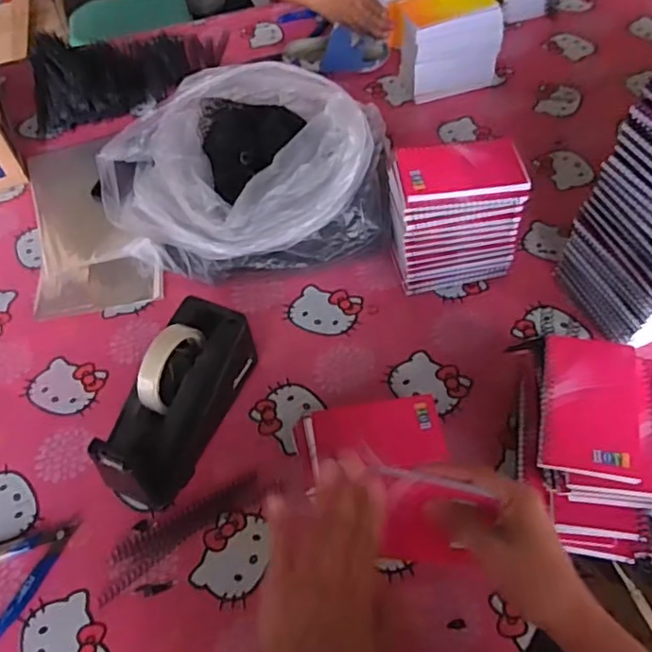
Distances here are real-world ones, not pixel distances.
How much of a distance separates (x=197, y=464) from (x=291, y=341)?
0.602ft

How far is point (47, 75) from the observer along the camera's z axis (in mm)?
974

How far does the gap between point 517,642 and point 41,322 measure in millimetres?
651

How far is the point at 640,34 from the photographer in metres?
1.079

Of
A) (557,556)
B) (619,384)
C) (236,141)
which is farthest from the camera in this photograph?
(236,141)

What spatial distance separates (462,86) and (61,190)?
65.0 centimetres

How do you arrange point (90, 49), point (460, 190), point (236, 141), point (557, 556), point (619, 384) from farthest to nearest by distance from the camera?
1. point (90, 49)
2. point (236, 141)
3. point (460, 190)
4. point (619, 384)
5. point (557, 556)

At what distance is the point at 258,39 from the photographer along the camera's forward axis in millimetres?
1137

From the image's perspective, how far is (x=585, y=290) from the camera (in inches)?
27.81

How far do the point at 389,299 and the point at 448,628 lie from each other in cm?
37.4

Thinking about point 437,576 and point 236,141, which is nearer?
point 437,576

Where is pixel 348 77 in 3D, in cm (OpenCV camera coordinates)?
(3.8, -42.9, 104.6)

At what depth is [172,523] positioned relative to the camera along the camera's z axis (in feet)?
2.015

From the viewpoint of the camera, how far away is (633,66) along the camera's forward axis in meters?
1.014

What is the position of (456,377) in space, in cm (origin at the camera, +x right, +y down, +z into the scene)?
(15.0, 5.9, 69.5)

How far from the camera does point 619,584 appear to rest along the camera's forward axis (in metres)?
0.566

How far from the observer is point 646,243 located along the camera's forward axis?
1.938 feet

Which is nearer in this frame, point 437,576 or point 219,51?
point 437,576

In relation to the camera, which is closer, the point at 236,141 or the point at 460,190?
the point at 460,190

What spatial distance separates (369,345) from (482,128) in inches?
17.38

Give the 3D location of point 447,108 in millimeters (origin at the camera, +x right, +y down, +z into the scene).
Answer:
(197, -353, 985)

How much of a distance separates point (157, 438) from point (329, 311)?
0.885 feet

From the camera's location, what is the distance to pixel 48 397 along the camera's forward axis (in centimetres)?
70.9
